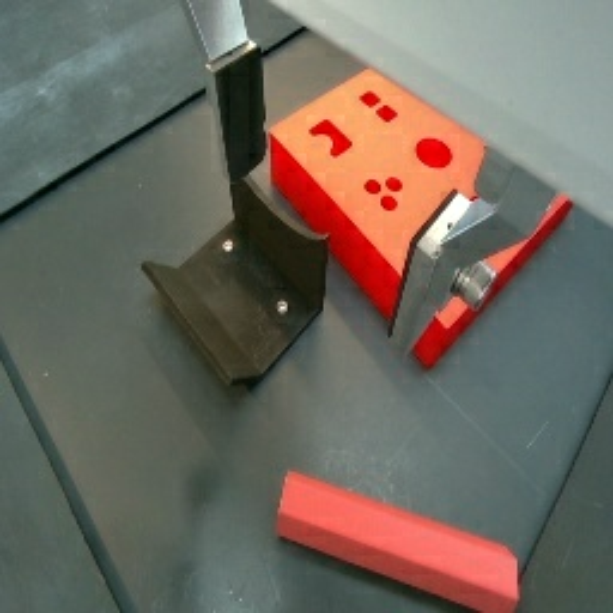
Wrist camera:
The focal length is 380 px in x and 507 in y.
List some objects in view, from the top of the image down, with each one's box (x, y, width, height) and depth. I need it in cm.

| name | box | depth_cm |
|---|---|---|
| red block with holes | [271, 69, 213, 297] | 35.7 |
| black plastic holder | [141, 180, 187, 203] | 34.2 |
| red block with holes | [278, 472, 242, 141] | 23.2 |

